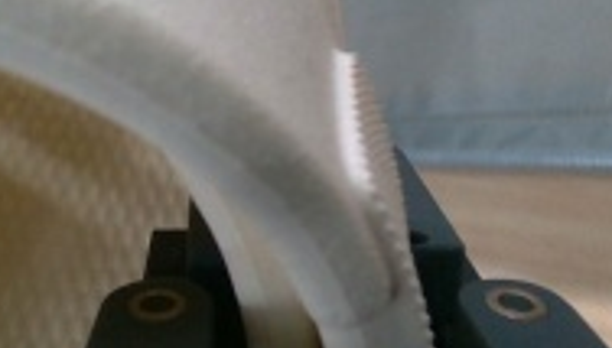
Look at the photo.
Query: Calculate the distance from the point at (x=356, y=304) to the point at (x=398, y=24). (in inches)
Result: 15.9 inches.
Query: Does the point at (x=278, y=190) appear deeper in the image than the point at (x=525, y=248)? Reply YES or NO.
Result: NO.
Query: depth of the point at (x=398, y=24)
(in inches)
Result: 17.7 inches.
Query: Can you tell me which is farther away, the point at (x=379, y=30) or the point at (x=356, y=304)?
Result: The point at (x=379, y=30).
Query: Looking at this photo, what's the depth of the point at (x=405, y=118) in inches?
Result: 16.6 inches.
